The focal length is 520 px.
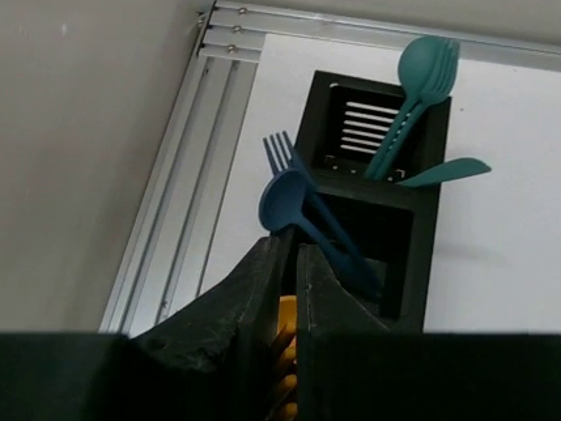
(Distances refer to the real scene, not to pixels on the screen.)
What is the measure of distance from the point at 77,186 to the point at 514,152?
41.0cm

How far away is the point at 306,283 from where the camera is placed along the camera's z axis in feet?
0.36

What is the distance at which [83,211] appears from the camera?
431 mm

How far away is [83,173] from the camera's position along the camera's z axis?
42.1 centimetres

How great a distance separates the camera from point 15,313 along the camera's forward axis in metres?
0.36

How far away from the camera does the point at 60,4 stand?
0.35m

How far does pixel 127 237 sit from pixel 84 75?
171 millimetres

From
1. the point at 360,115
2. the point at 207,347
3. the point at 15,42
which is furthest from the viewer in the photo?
the point at 360,115

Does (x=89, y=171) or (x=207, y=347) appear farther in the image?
(x=89, y=171)

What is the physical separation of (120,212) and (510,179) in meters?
0.38

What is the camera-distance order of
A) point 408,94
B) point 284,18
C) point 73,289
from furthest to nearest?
point 284,18 → point 73,289 → point 408,94

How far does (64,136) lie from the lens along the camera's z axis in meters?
0.39

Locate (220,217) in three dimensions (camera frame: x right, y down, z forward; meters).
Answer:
(-0.056, 0.007, 0.489)

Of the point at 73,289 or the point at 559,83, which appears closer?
the point at 73,289

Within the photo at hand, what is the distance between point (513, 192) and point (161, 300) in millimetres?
347

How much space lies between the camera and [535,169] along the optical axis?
496mm

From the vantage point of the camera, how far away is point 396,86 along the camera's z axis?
0.38m

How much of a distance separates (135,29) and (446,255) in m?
0.35

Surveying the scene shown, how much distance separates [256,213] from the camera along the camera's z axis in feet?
1.60

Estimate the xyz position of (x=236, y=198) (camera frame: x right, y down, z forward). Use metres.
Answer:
(-0.042, -0.012, 0.496)

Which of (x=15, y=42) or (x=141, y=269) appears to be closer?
(x=15, y=42)

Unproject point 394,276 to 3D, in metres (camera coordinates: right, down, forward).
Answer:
(0.084, 0.048, 0.375)

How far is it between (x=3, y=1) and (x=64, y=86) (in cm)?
8.1
